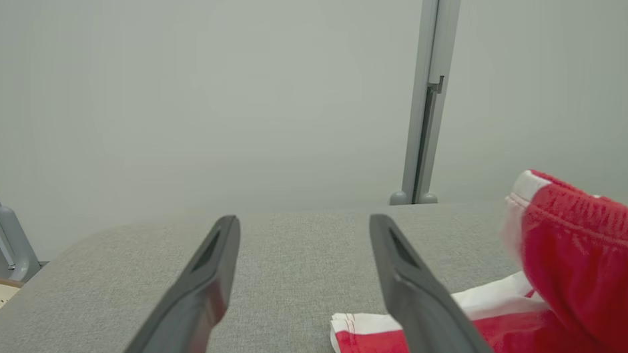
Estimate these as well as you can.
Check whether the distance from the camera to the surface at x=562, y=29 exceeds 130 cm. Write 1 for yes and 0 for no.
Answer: 0
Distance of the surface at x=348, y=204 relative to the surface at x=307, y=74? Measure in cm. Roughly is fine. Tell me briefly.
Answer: The distance from the surface at x=307, y=74 to the surface at x=348, y=204 is 32 cm.
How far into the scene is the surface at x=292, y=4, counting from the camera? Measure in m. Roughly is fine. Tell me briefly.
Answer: The surface at x=292, y=4 appears at a camera distance of 0.64 m.
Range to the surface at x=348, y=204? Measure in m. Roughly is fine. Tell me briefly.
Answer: The surface at x=348, y=204 lies at roughly 0.81 m from the camera.
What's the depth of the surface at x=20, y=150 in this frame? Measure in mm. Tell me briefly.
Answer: Seen from the camera, the surface at x=20, y=150 lies at a depth of 729 mm.
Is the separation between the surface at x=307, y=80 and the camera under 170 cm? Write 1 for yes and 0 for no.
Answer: 1
